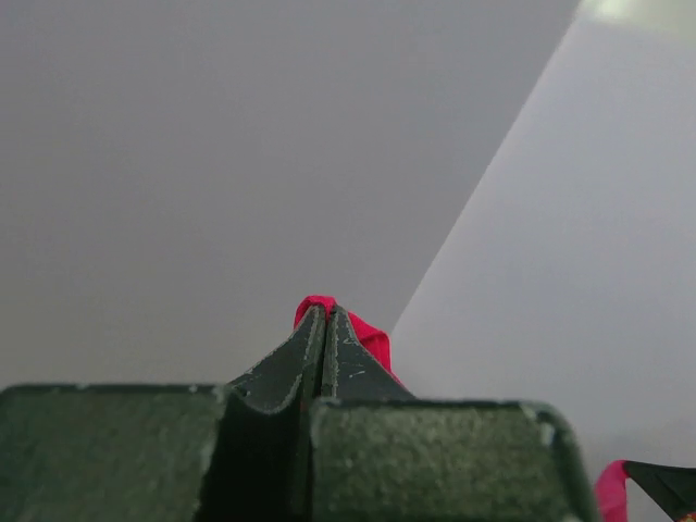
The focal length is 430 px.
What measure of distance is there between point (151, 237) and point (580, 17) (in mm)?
789

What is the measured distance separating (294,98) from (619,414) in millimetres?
741

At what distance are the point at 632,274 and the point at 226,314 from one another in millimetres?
665

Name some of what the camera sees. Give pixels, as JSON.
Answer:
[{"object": "red cloth", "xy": [370, 339]}]

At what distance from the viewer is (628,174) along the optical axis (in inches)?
27.77

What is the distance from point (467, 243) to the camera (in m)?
0.912

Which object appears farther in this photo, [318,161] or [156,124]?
[318,161]

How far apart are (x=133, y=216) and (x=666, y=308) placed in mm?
786

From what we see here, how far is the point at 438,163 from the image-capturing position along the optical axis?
0.751 metres

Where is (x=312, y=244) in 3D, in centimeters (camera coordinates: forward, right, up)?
(65.8, -5.2, 3.0)

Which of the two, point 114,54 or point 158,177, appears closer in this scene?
point 114,54

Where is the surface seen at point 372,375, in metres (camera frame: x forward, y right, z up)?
(0.086, 0.005, -0.023)

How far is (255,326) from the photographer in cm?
68.3

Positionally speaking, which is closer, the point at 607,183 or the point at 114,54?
the point at 114,54

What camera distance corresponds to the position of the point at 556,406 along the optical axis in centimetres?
80.2

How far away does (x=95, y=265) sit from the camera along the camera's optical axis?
1.465 ft

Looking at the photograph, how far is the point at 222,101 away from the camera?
0.432 m

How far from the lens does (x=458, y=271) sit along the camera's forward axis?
92.9 cm
